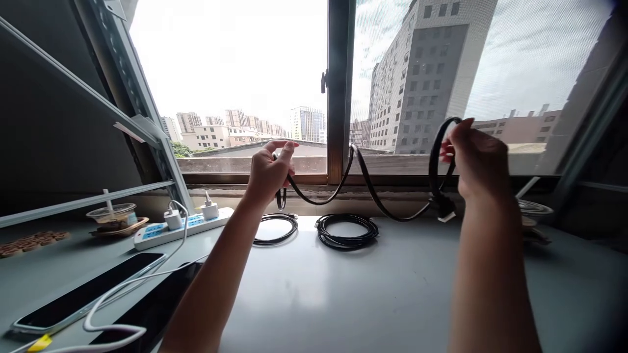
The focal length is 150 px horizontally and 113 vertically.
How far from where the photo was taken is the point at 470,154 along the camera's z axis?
0.552ft

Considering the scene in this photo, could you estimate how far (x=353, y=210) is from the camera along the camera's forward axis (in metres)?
0.538

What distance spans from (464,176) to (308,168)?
0.460 metres

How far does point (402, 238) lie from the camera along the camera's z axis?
1.295 feet

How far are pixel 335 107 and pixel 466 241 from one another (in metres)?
0.476

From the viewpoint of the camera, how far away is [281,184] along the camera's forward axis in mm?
194

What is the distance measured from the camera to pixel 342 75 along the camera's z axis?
1.378 ft

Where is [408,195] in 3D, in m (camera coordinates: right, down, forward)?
(0.329, 0.083, 0.533)

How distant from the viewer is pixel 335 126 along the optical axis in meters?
0.470

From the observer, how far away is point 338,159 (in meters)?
0.509

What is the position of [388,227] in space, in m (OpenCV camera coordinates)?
(0.208, 0.184, 0.428)

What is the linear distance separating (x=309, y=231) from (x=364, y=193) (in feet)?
0.817

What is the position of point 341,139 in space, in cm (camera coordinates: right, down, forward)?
(8.9, -15.9, 48.8)

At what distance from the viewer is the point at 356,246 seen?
0.370 metres

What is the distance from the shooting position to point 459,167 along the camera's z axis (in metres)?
0.177
